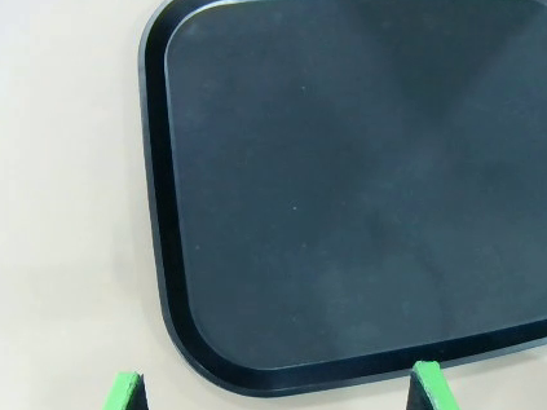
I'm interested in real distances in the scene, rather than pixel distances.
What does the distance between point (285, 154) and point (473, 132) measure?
0.410ft

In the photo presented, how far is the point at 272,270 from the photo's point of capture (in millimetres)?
266

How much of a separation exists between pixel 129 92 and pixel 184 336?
0.15 meters

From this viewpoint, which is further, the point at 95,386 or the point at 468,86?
the point at 468,86

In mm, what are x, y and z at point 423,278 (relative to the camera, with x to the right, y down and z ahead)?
(90, 43, 268)

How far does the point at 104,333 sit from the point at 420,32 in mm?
281

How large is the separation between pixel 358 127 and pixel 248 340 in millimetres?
143

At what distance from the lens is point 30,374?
252 millimetres

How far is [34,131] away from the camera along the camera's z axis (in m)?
0.28

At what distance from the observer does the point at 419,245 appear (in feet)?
0.89

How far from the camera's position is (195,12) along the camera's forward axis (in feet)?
0.96

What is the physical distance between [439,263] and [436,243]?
0.01 metres

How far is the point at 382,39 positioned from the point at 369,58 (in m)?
0.02

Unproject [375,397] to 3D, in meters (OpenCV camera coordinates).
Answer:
(0.061, 0.114, 0.258)

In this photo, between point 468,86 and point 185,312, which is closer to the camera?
point 185,312

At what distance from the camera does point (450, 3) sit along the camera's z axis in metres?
0.30

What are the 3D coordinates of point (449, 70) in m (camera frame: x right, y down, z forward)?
(0.117, -0.092, 0.292)

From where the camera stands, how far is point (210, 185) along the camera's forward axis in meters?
0.27

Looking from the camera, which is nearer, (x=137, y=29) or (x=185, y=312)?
(x=185, y=312)

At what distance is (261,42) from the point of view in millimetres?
290

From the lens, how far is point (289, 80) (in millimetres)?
286
